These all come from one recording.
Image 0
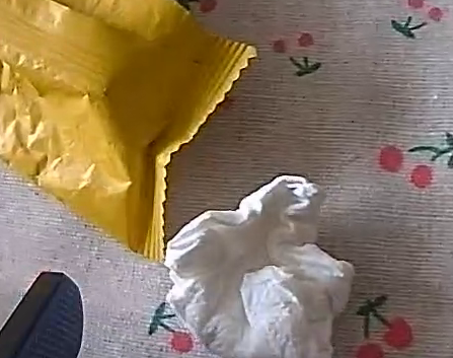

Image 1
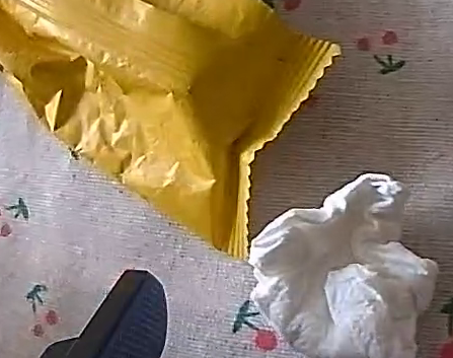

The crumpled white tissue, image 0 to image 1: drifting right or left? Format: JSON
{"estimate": "right"}
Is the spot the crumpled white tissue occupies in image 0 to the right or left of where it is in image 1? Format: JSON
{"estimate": "left"}
